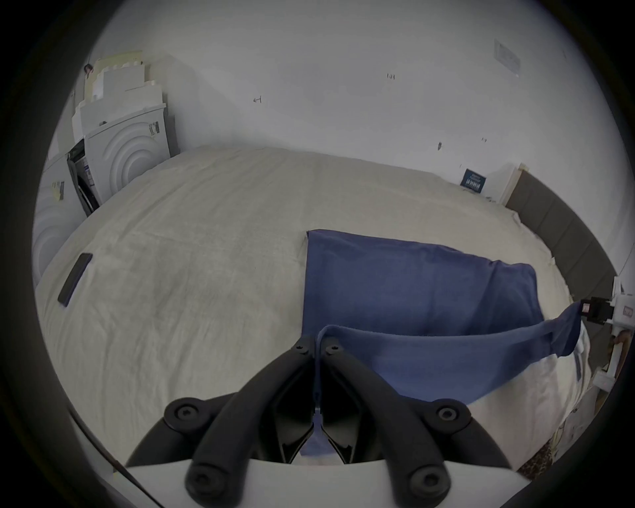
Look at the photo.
1. If I'm looking through this camera, how far away is point <456, 134> in m? Tell me briefly.
The picture puts point <456, 134> at a depth of 0.673 metres.
2. Check: point <428, 255> nearer than 0.8 metres to camera? (yes/no)
yes
3. I need the depth offset of point <426, 202> relative to point <355, 362>, please. (Unit: m) Use a full sentence.
From the viewpoint, point <426, 202> is farther than point <355, 362> by approximately 0.456 metres.
4. Please determine whether point <217, 193> is closer to the camera than point <369, 293>. (yes/no)
no
5. Can you tell if point <350, 91> is more than 0.27 metres away from the camera? (yes/no)
yes
6. how far apart point <428, 255> and point <426, 202>
(Unit: m) Use a full sentence.
The segment joining point <428, 255> and point <426, 202> has a length of 0.290 metres.
